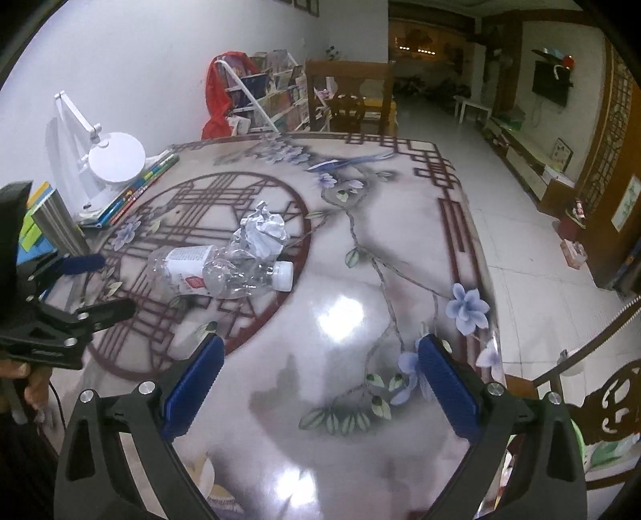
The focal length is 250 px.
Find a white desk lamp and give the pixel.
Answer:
[114, 160]

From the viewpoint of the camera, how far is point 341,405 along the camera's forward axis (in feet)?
0.621

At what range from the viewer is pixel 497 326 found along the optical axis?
22.1 centimetres

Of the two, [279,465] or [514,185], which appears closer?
[279,465]

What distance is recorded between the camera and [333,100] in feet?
3.104

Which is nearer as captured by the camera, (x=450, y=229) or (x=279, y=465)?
(x=279, y=465)

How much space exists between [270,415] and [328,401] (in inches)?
2.07

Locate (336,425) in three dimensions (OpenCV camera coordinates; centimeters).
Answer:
(1.3, 13.1, 17.8)

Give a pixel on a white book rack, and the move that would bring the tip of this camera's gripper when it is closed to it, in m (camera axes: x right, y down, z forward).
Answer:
[265,96], offset (-0.284, -0.915, 0.872)

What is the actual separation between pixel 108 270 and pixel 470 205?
205.5 cm

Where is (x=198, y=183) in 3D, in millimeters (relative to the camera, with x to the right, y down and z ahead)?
(-262, -186, 458)

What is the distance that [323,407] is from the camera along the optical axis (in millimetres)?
189

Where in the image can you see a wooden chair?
[349, 100]

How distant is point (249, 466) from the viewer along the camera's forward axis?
0.502 ft

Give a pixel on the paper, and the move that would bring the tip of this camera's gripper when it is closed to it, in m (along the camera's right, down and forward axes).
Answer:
(265,232), offset (-0.058, -0.074, 0.116)

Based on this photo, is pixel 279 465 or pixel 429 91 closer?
pixel 279 465

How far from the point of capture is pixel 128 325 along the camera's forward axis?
24.5 cm

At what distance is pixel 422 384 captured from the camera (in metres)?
0.194

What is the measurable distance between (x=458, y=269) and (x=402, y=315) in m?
0.104

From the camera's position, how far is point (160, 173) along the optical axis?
0.517 meters

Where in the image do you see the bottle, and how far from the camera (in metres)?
(218,272), 0.232 metres

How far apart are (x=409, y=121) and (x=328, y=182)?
11.162 ft
